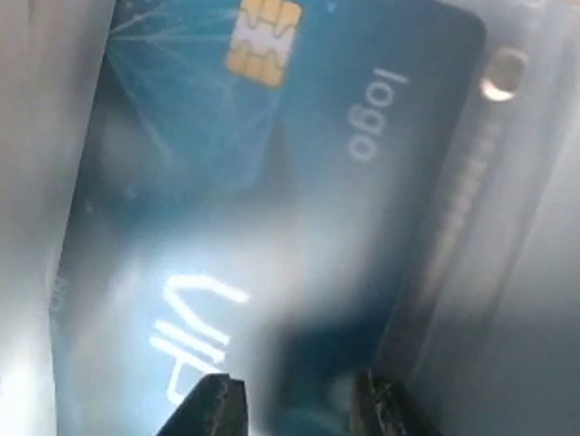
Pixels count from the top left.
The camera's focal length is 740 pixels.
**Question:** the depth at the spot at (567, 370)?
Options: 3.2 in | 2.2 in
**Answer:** 3.2 in

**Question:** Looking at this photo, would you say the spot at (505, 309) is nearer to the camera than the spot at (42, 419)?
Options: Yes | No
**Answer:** Yes

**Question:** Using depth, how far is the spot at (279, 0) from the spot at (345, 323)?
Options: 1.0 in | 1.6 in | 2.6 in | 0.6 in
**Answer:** 1.6 in

